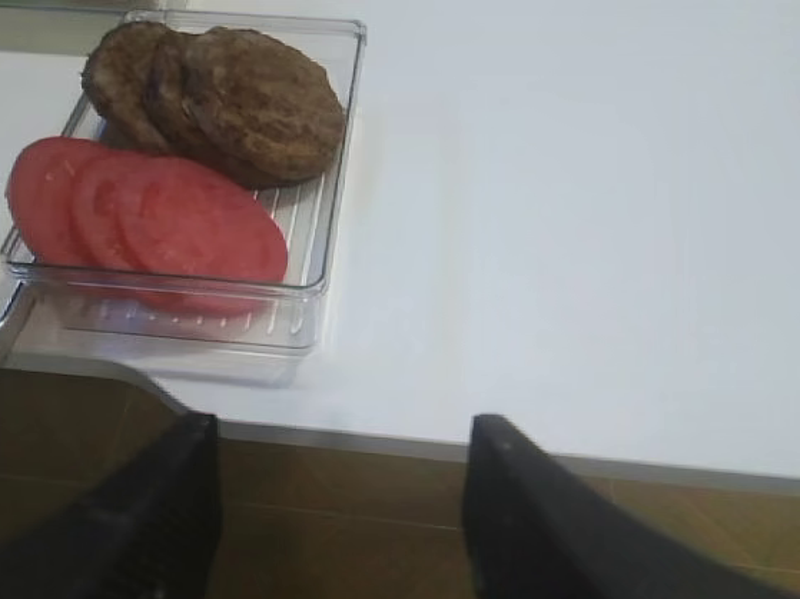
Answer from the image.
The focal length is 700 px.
Query: If the gripper were directly over the red slice at (37, 193) but should be over the patty at (261, 99), which way should it shift to correct the error, right or left?
Result: right
Query: Wedging a spacer between the red slice at (37, 193) and the patty at (261, 99), should it be placed just left or right of the patty at (261, 99) in the image?
Result: left
